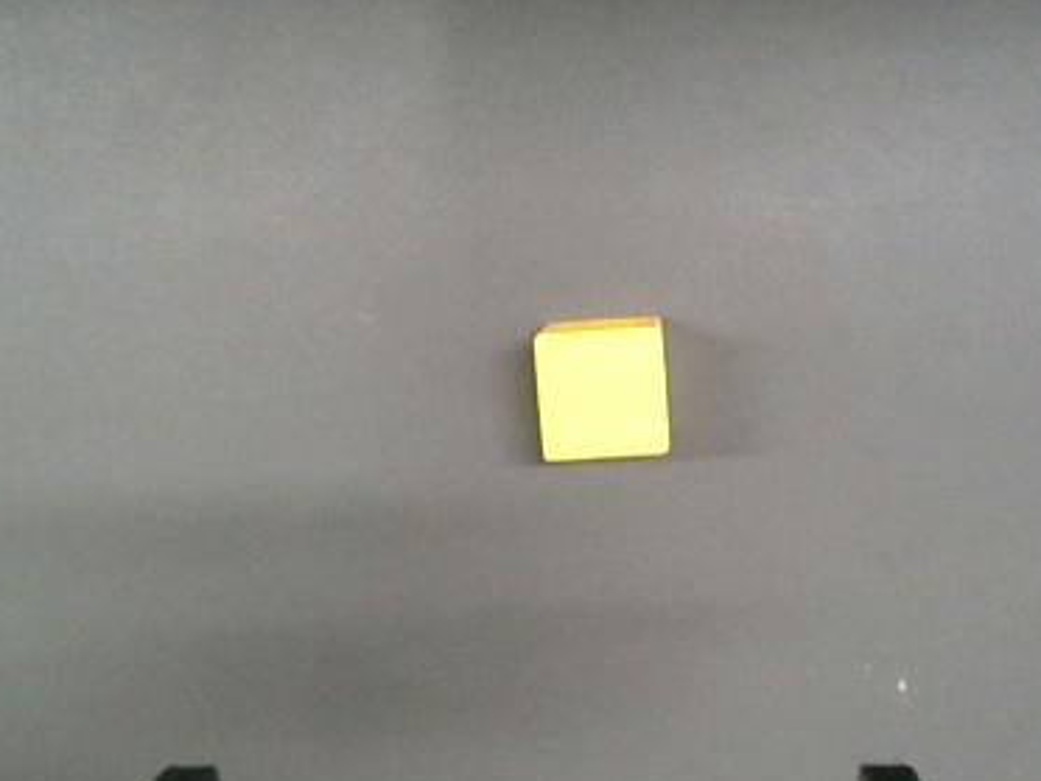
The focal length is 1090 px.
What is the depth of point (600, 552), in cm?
47.4
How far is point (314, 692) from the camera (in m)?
0.489
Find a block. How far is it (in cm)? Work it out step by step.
Pixel: (600, 387)
Endpoints: (603, 317), (603, 460)
Size in pixels = 460 - 317 = 143 px
Physical size ≈ 5.5 cm
Depth = focal length * physical size / size in pixels = 1090 * 5.5 / 143 = 41.9 cm
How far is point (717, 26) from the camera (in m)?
0.438
